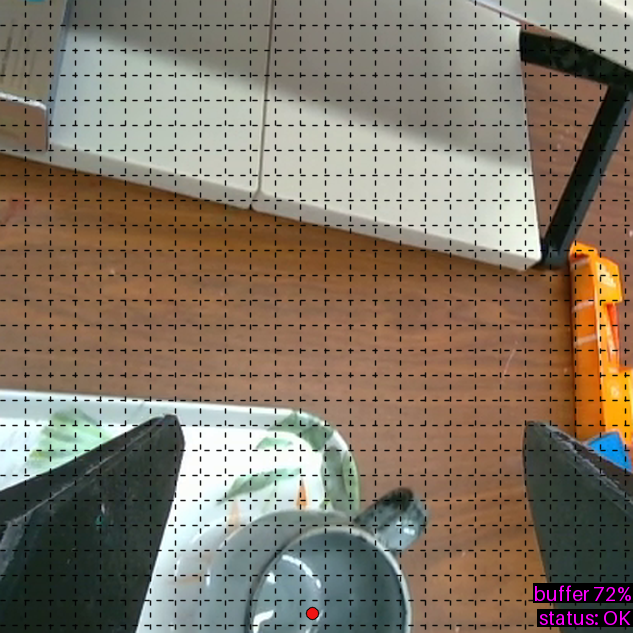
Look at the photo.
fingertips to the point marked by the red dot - 0.23 m.
